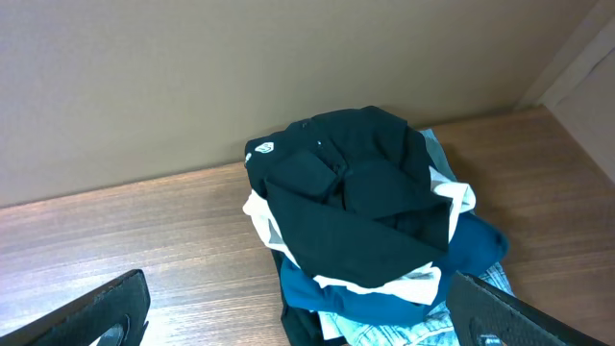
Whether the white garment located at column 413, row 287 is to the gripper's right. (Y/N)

Y.

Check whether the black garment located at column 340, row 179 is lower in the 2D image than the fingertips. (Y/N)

N.

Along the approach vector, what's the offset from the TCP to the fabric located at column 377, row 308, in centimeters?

15.5 cm ahead.

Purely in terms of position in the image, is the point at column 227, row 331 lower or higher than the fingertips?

The point at column 227, row 331 is lower in the image.

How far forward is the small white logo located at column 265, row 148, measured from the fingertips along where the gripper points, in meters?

0.277 m along the approach axis.

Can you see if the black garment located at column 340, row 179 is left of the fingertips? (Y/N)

N.

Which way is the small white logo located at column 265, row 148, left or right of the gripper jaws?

Easy: left.

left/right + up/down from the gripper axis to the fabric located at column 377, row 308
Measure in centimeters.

The alignment correction needed for the fabric located at column 377, row 308 in the gripper's frame is 7.2 cm right and 18.3 cm down.

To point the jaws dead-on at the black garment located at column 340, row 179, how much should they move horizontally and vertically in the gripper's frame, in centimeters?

To center the black garment located at column 340, row 179 on the tool axis, the gripper moves 3.7 cm right and 7.4 cm down.

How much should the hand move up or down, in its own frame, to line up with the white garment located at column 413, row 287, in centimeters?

The TCP, moving up or down in the gripper's frame to center on the white garment located at column 413, row 287, needs to go 15.3 cm down.

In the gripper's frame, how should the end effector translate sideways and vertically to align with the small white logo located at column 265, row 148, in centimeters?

The gripper should go 4.8 cm left and 5.7 cm down.

